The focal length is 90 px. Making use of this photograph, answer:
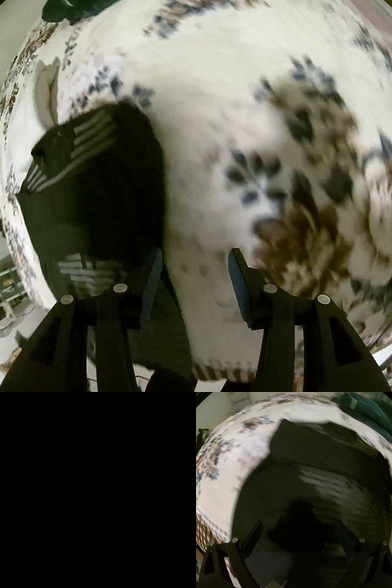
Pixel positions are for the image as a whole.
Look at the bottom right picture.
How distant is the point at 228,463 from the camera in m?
0.249

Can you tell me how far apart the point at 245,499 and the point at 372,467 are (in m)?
0.406

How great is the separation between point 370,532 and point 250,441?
48.4 centimetres

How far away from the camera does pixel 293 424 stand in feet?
1.034

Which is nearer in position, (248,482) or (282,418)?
(248,482)

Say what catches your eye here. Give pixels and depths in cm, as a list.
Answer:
- dark striped garment [312,476]: 21.9 cm

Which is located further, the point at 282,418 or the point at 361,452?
the point at 282,418

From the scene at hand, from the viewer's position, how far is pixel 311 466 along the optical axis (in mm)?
231

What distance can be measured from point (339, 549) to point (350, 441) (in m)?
0.366

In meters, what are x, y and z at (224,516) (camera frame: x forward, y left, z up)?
(0.181, 0.180, -0.066)

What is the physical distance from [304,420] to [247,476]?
0.331m

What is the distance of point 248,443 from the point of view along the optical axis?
28.0 centimetres

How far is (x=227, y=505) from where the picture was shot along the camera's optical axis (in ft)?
0.632

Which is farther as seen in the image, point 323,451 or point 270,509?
point 323,451

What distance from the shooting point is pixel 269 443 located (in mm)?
270

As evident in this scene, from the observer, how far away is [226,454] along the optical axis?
26.9 centimetres

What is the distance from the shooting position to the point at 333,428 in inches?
11.58

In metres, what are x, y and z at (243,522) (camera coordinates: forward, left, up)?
(0.177, 0.116, -0.073)
